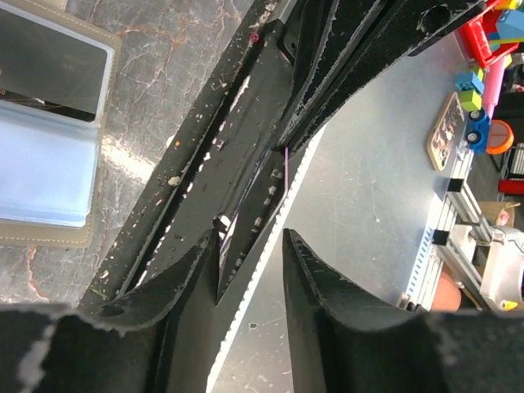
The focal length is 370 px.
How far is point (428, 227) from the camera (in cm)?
67.9
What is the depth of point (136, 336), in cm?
4.3
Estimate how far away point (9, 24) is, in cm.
22.8
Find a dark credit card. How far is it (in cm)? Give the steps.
Location: (19, 63)
Opposite edges: (15, 102), (36, 23)
Size in pixels = sqrt((36 - 15)**2 + (102 - 23)**2) = 82 px
Physical size ~ 5.3 cm
Depth = focal length * physical size / size in pixels = 370 * 5.3 / 82 = 23.9 cm
